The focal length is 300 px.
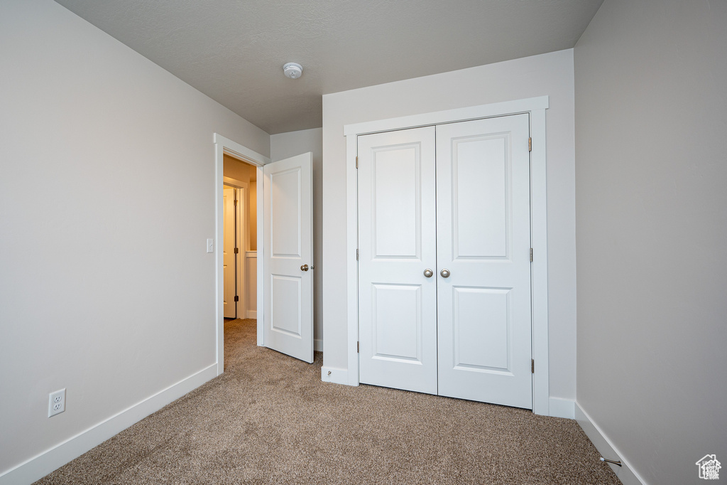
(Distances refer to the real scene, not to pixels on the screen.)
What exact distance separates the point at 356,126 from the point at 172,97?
1.41 meters

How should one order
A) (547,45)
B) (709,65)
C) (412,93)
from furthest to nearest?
1. (412,93)
2. (547,45)
3. (709,65)

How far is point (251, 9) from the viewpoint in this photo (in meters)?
1.65

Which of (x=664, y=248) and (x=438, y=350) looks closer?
(x=664, y=248)

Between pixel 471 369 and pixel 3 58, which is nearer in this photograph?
pixel 3 58

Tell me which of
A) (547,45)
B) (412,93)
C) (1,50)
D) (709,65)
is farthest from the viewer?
(412,93)

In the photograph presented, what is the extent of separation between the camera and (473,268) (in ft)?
7.13

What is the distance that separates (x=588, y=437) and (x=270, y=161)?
3699mm

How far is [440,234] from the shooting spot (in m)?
2.25

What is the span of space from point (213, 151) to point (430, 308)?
2.31 metres

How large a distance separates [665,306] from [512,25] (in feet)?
5.47

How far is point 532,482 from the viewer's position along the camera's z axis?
1.40m

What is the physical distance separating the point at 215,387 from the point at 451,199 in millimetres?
2379

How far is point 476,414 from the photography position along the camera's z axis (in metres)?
2.00

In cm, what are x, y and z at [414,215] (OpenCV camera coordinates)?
(40, -21, 232)

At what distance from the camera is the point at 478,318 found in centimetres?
217

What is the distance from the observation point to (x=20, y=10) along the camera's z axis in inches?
56.9

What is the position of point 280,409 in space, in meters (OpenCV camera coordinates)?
(-0.57, 1.15, 2.08)

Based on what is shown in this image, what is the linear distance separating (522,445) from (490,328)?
0.69 m

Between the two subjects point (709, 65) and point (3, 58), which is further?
point (3, 58)

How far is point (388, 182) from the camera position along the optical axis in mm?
2391

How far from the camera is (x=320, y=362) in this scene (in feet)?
9.70

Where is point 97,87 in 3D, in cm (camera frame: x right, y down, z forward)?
(-158, -92, 179)
